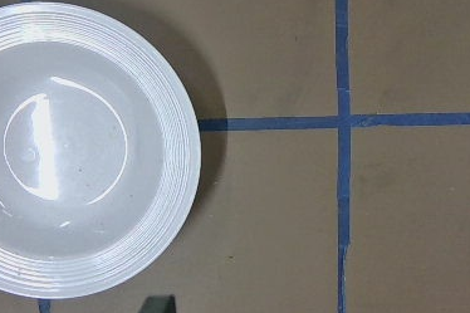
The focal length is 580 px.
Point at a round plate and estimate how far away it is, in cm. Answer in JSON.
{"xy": [52, 132], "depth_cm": 45.2}
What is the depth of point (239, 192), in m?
0.469
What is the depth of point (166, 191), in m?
0.441
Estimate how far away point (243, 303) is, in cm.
47.8
